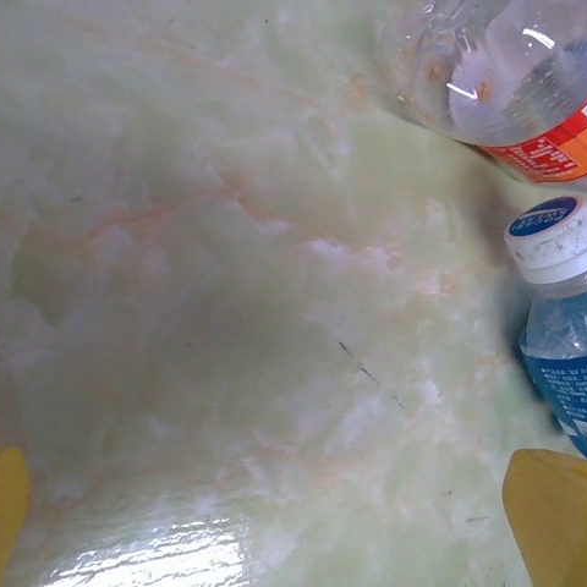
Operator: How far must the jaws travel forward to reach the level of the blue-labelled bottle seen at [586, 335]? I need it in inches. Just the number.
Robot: 3.0
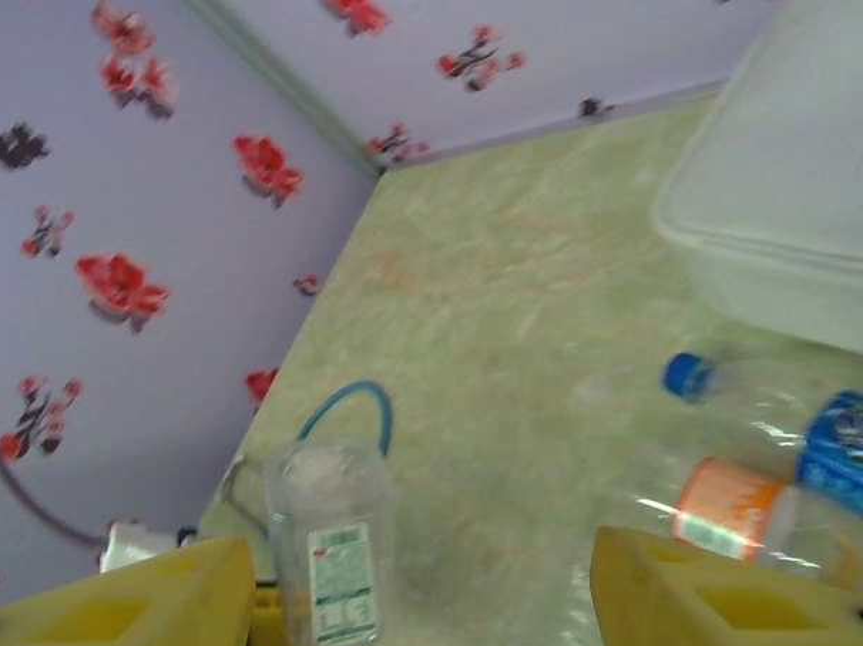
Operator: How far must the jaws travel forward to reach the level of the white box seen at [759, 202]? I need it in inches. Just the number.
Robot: 10.2
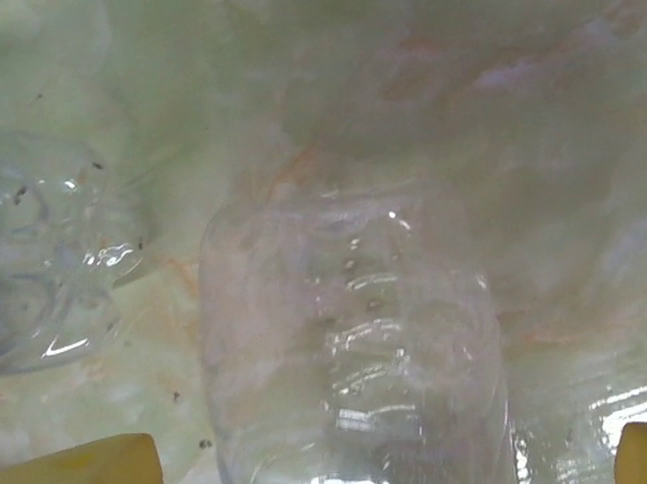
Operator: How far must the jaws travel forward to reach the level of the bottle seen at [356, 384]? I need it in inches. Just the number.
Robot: 2.1
